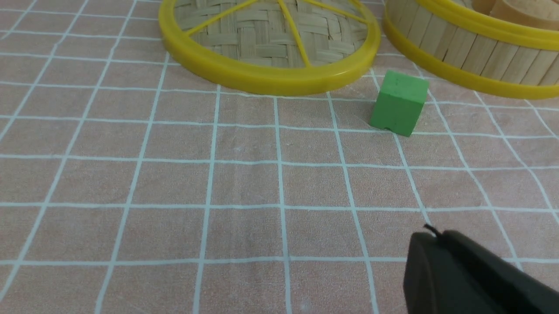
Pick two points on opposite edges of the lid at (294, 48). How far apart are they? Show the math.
Actual span ≈ 20.2 cm
Edge pixels: (165, 48), (378, 48)
Span in pixels = 378 − 165 = 213 px
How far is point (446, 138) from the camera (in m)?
0.326
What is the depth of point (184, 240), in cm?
23.2
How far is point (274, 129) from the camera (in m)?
0.309
